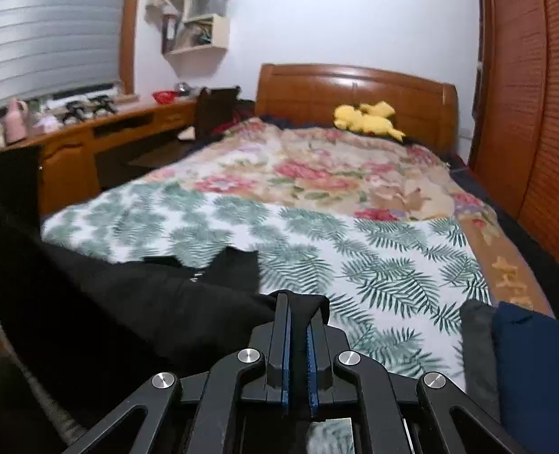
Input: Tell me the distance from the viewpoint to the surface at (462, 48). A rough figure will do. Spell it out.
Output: four feet
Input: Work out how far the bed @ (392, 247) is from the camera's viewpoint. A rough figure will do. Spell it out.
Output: two feet
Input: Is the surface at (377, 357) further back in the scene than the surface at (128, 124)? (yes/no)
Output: no
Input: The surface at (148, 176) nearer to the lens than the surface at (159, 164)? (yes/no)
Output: yes
